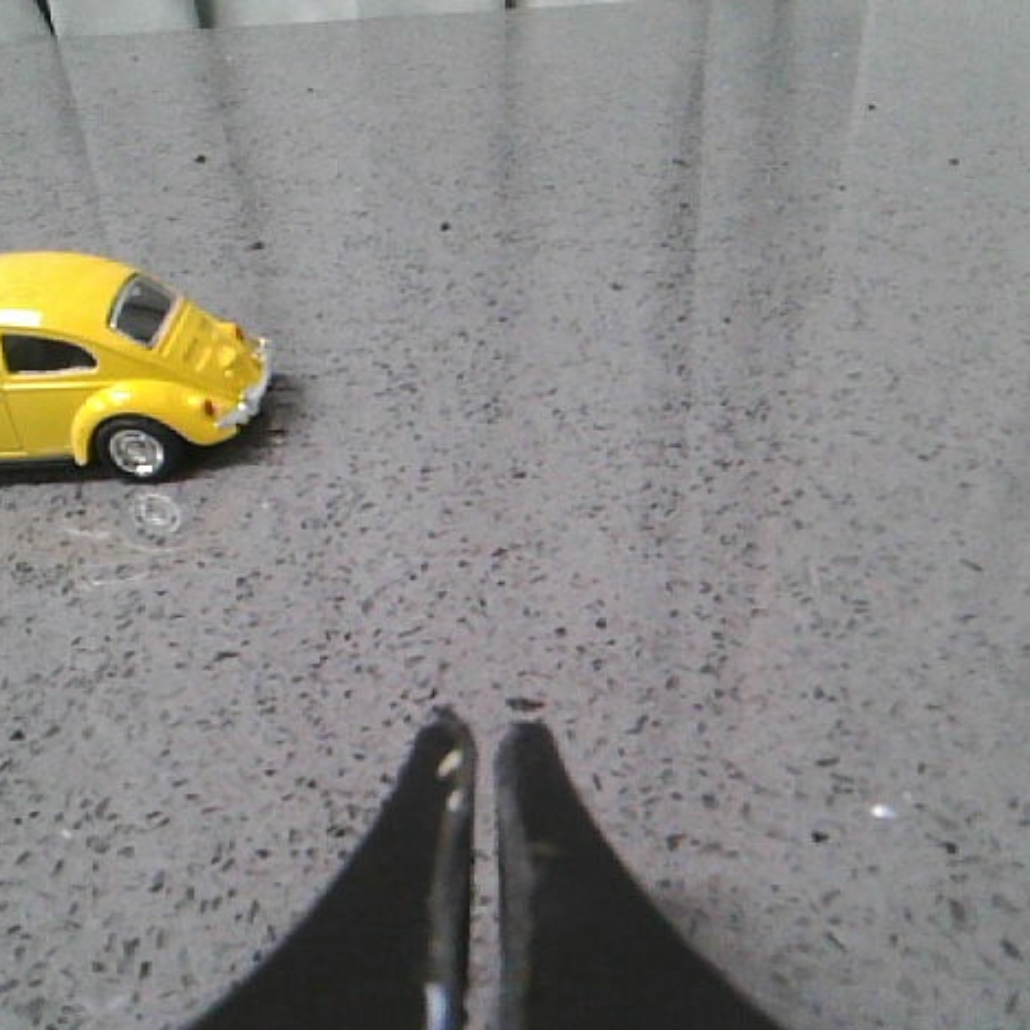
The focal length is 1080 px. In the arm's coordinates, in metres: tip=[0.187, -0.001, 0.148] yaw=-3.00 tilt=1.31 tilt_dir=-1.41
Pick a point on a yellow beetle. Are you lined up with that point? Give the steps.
Yellow beetle: pixel (18, 367)
Where the gripper would land, going straight down: (522, 1005)
Error right in the picture ≈ -0.096 m
Error up in the picture ≈ 0.130 m
Picture right, in the arm's axes = (cos(yaw), sin(yaw)) = (cos(-3.00), sin(-3.00)) = (-0.990, -0.141)
Picture up, in the arm's axes = (-sin(yaw), cos(yaw)) = (0.141, -0.990)
Move = error right * picture right + error up * picture up = -0.096 * (-0.990, -0.141) + 0.130 * (0.141, -0.990) = (0.113, -0.115) m
Target = tip + move = (0.187, -0.001) + (0.113, -0.115) = (0.300, -0.116) m
Distance to move = sqrt(0.113^2 + (-0.115)^2) = 0.161 m
Lined up (within 0.02 m)? 0.161 >= 0.02, so no
